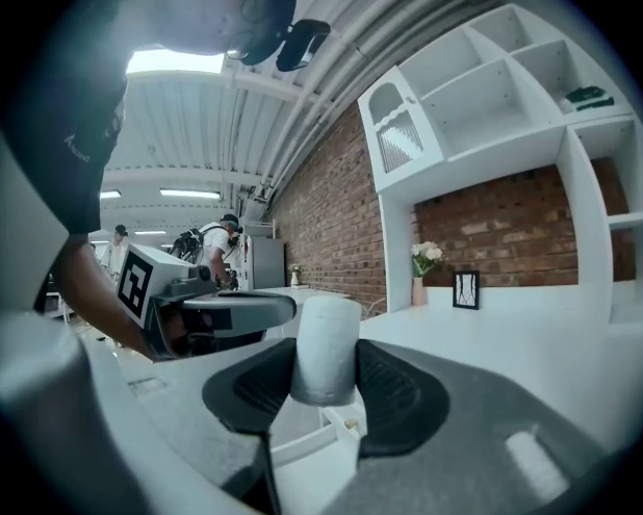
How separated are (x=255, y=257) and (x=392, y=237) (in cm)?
214.9

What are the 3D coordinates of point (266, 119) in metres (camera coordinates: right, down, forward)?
(-0.762, -1.901, 1.712)

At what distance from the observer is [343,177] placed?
1.382 meters

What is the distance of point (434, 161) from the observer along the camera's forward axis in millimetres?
417

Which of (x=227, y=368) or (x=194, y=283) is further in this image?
(x=194, y=283)

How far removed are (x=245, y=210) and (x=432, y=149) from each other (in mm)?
4341

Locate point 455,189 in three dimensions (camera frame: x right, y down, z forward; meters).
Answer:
(0.610, -0.314, 0.559)

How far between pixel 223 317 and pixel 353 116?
187.6cm

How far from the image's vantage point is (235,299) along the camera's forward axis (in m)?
0.145

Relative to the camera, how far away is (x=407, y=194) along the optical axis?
652mm

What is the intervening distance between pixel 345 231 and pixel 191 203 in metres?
4.676

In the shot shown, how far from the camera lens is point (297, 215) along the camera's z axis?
2328 mm

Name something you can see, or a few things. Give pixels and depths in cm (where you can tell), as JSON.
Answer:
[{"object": "cylinder", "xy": [326, 344], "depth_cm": 8.9}, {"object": "small drawer knob", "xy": [353, 422]}]

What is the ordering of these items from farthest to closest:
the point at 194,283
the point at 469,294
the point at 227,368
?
the point at 469,294
the point at 194,283
the point at 227,368

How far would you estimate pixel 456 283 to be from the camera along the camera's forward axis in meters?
0.545

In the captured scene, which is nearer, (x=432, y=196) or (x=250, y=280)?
(x=432, y=196)

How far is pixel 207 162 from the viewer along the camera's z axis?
7.579 feet

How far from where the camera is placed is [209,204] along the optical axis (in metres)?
3.901
